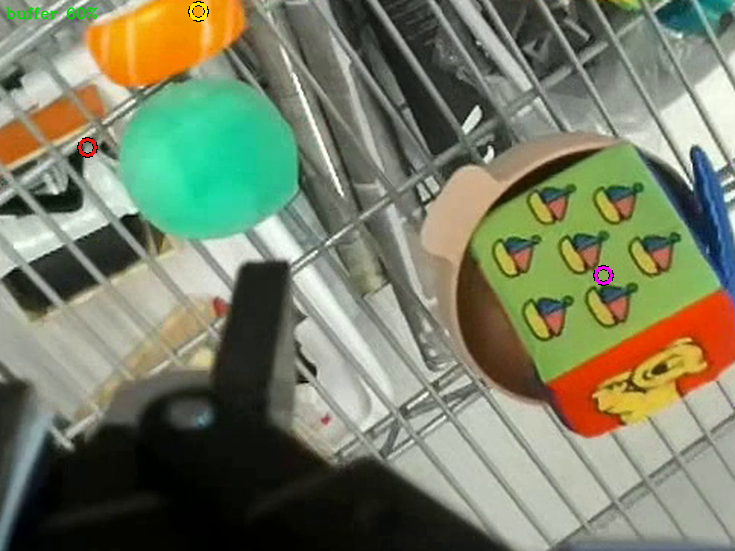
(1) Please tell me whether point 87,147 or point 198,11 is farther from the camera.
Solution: Point 87,147
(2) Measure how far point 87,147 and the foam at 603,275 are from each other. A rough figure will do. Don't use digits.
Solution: Fifty-one centimetres
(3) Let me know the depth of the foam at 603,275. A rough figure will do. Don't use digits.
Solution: Forty-three centimetres
